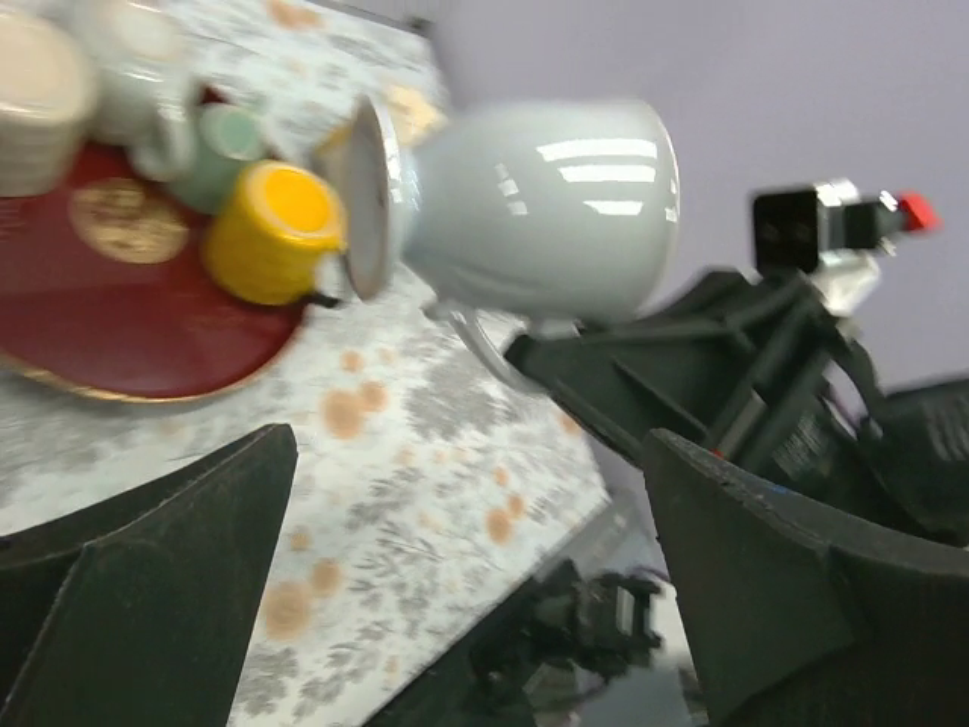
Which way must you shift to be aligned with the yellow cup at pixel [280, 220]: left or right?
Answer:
The answer is left.
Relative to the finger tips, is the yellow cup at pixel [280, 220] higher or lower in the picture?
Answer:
The yellow cup at pixel [280, 220] is higher in the picture.
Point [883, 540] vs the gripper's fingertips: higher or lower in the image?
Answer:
Point [883, 540] is lower in the image.
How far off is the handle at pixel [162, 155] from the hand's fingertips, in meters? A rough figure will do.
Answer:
About 0.42 meters from the handle at pixel [162, 155].
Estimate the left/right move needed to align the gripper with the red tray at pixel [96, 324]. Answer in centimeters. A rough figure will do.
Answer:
About 26 centimeters to the left.
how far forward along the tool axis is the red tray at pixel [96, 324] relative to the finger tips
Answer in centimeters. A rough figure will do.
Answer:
That'd be 20 centimeters.
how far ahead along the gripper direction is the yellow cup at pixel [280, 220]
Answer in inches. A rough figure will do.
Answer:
11 inches or so.
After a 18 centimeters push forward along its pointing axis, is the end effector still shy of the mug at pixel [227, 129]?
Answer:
yes
